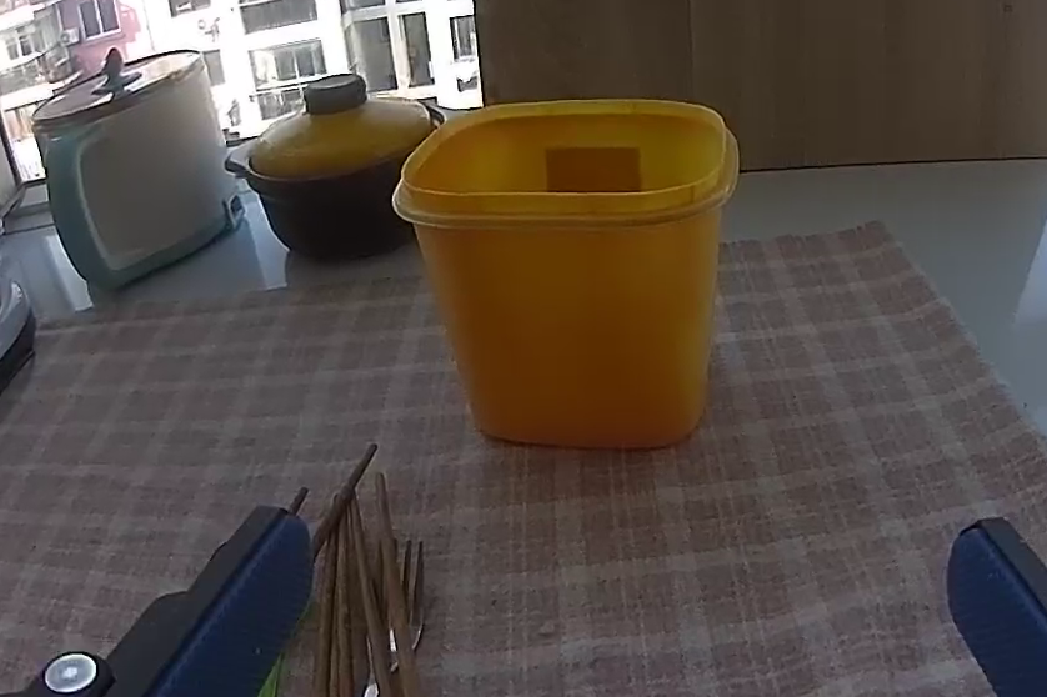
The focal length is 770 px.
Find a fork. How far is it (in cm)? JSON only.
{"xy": [410, 585], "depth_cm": 30.7}
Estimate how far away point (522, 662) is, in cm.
27.5
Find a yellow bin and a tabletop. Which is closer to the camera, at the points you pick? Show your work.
Yellow bin: pixel (576, 272), depth ≈ 30.9 cm
Tabletop: pixel (744, 673), depth ≈ 26.6 cm
Compare the depths: 26.6 < 30.9
Closer to the camera: tabletop
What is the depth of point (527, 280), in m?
0.31
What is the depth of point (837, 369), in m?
0.42
